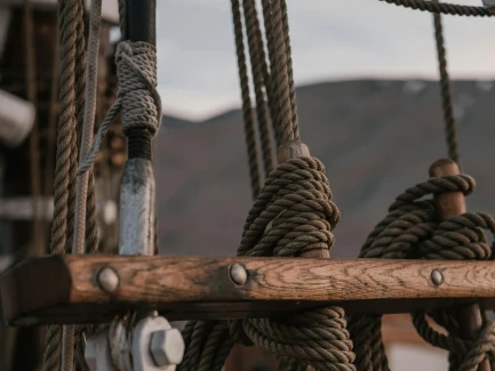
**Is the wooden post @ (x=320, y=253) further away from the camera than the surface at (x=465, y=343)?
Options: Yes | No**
No

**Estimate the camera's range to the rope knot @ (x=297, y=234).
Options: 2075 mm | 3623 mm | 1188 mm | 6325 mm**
2075 mm

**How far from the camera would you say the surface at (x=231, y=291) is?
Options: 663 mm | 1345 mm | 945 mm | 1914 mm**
1914 mm

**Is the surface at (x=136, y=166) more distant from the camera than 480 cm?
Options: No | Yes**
No

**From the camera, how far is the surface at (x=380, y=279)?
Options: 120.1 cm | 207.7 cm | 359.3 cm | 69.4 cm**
207.7 cm

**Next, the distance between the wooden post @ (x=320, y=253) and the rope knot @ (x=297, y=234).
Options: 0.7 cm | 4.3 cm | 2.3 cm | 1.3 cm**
4.3 cm

